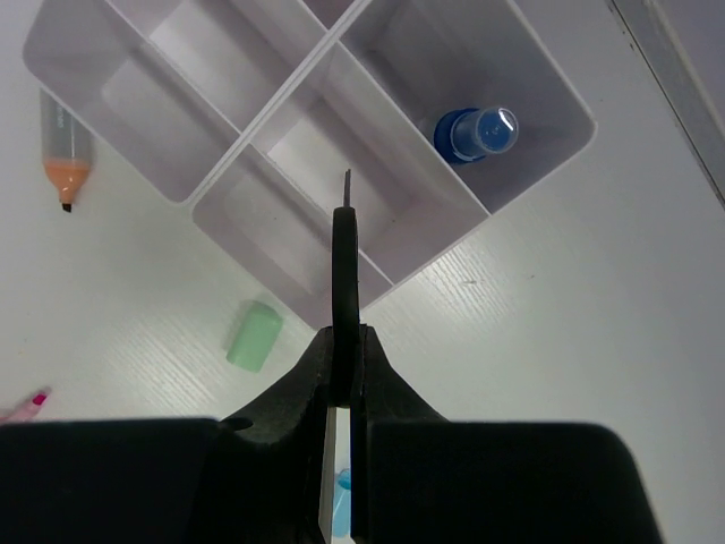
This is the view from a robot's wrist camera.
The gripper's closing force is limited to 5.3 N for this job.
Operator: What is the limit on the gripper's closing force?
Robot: 5.3 N
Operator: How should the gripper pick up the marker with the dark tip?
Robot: Grip it gently around the middle of its grey body, keeping the fingers away from the exposed tip.
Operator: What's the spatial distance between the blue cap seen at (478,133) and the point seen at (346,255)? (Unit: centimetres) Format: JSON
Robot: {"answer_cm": 7.3}
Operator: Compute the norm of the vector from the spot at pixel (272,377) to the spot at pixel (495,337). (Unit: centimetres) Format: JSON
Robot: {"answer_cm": 16.1}
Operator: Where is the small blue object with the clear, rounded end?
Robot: It is inside one of the compartments of the white divided tray.
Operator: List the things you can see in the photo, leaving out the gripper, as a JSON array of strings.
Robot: ["white divided tray", "small blue object", "marker with an orange collar and dark tip", "green cap", "pink marker", "light blue object", "white table"]
